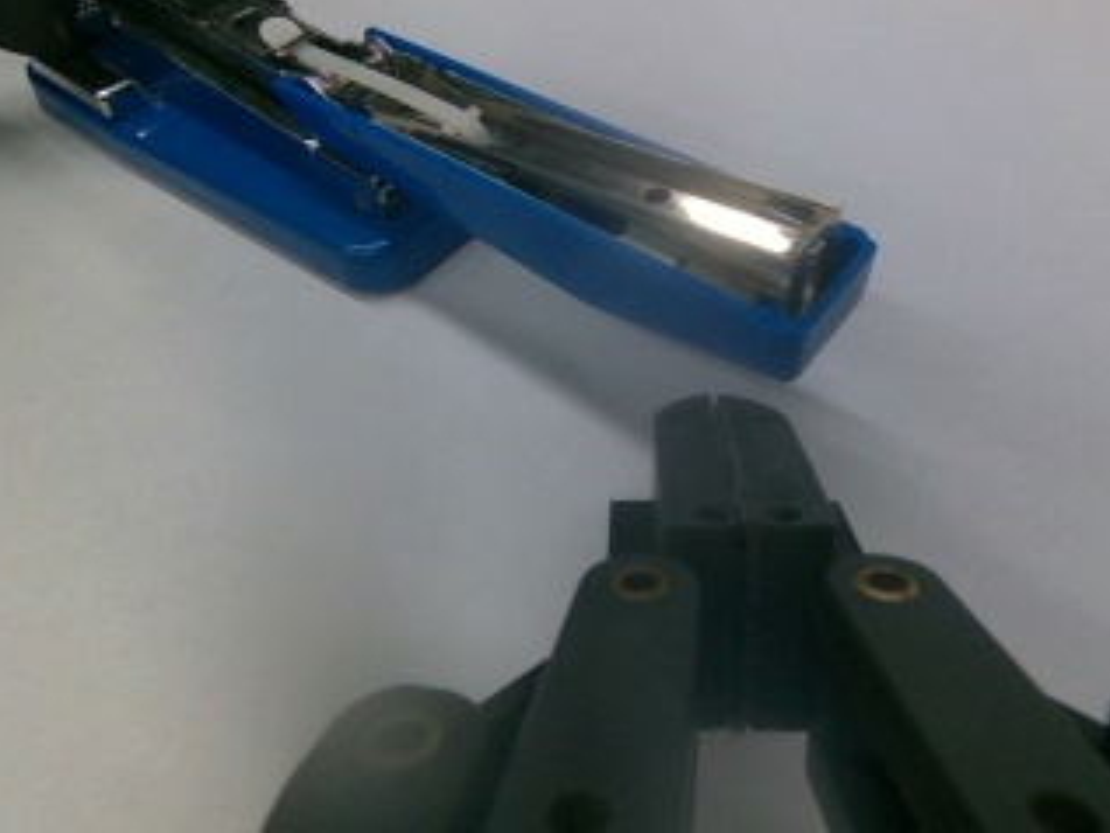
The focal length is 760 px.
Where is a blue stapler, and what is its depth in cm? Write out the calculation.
Position in the image: (362, 148)
Edge pixels: (405, 284), (487, 76)
Span in the image = √((487 − 405)² + (284 − 76)²) = 224 px
True span ≈ 4.3 cm
Depth = focal length × true span ÷ span in the image = 760 × 4.3 ÷ 224 = 14.6 cm
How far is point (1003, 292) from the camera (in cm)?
15.2
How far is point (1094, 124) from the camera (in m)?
0.184
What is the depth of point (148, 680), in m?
0.110
